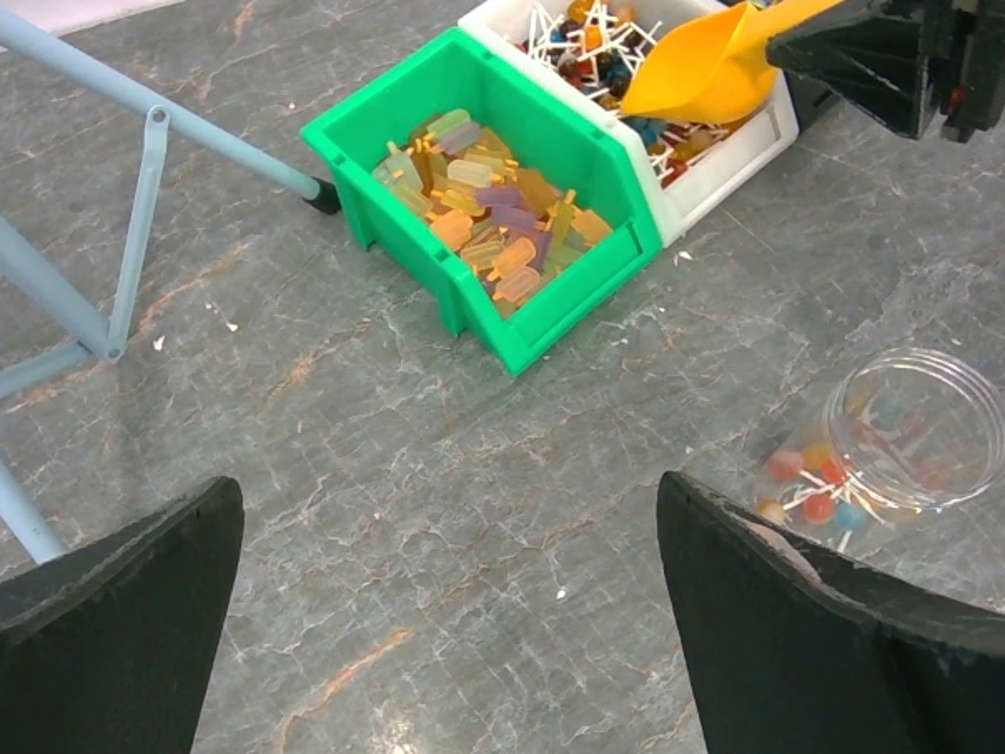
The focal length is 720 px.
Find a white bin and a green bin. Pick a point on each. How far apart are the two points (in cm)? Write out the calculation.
White bin: at (754, 137), depth ≈ 42.6 cm
Green bin: at (451, 75), depth ≈ 44.1 cm
Difference in the image plane ≈ 18.5 cm
Depth difference = 44.1 - 42.6 = 1.5 cm
Straight-line distance = √(difference in the image plane² + depth difference²) = √(18.5² + 1.5²) = 18.6 cm
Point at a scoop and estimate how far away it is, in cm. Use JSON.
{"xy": [706, 75], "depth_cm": 36.9}
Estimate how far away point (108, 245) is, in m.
0.49
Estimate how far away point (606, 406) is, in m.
0.41
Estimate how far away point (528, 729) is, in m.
0.34
